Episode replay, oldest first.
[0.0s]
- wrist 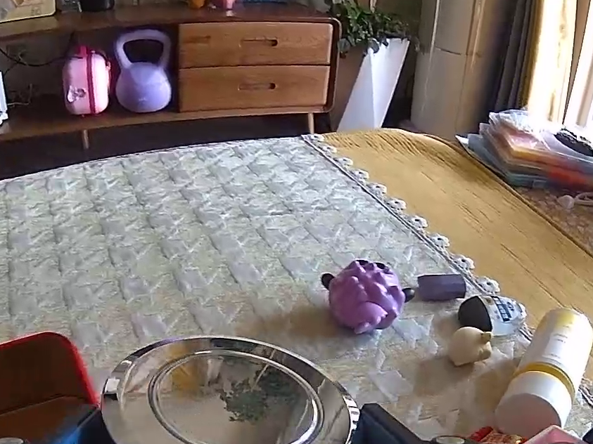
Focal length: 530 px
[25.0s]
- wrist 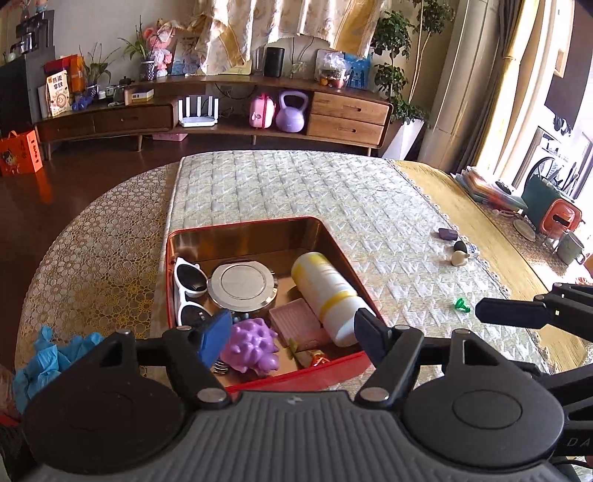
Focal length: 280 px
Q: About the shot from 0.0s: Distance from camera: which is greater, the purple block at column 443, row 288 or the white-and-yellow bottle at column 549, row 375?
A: the purple block
